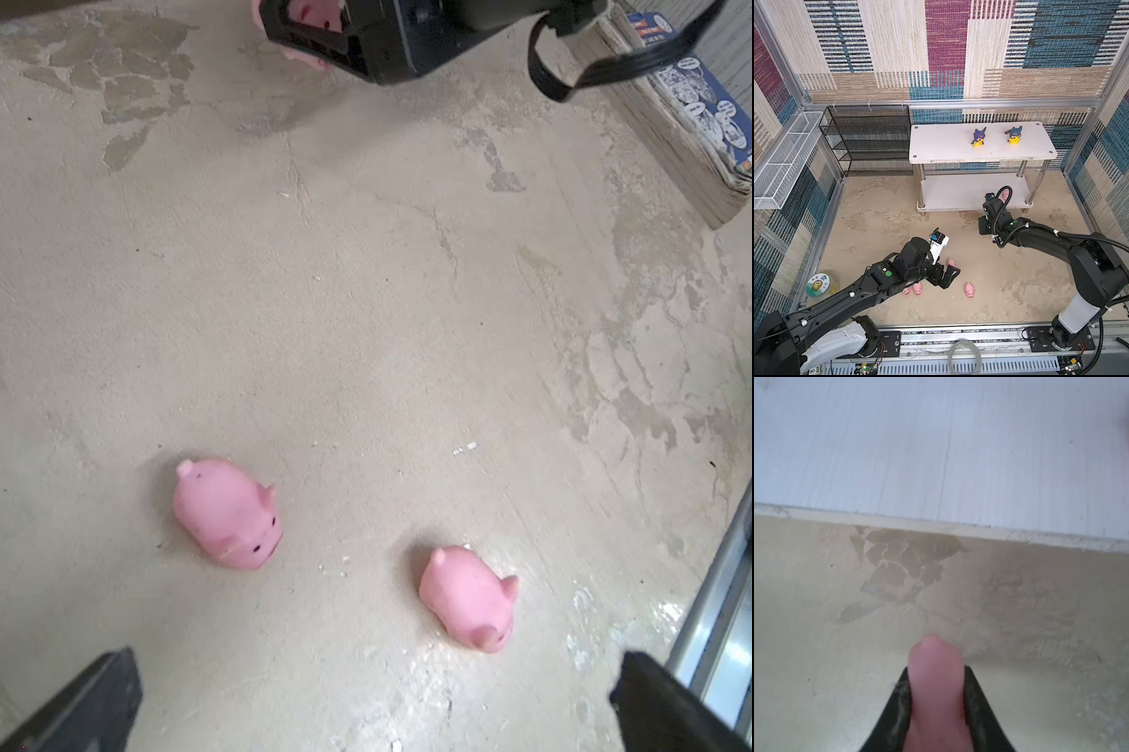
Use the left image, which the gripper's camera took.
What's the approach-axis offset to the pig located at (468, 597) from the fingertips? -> 3.3 inches.
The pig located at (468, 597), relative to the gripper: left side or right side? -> Right.
